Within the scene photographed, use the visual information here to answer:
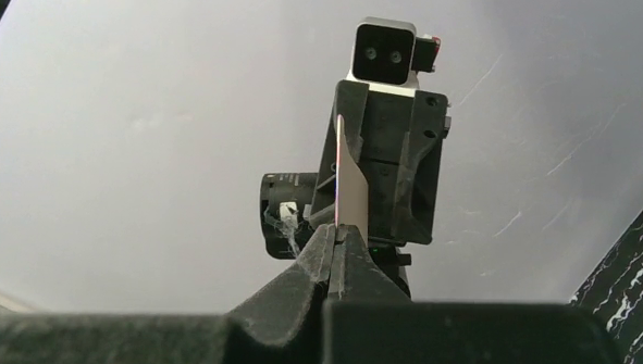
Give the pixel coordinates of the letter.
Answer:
(347, 185)

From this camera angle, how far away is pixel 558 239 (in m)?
0.760

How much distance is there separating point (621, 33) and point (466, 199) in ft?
1.139

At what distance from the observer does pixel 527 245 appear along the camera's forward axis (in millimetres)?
763

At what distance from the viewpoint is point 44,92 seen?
2.364ft

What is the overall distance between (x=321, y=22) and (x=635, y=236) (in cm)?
57.5

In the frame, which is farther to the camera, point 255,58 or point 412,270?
point 412,270

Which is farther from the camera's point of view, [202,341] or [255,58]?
[255,58]

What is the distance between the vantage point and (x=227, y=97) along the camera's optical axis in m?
0.716

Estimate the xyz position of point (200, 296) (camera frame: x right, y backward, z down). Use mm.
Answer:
(-196, -793, 188)

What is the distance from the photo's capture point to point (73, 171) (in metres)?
0.748

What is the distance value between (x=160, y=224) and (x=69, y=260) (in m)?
0.160

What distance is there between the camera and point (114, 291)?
0.794 meters

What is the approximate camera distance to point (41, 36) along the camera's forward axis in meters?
0.702

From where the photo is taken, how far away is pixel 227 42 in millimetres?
697

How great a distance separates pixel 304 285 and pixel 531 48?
71.0 cm

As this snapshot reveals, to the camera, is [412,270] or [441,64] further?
[412,270]

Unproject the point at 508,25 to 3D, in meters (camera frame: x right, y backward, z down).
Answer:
(0.279, -0.679, -0.234)
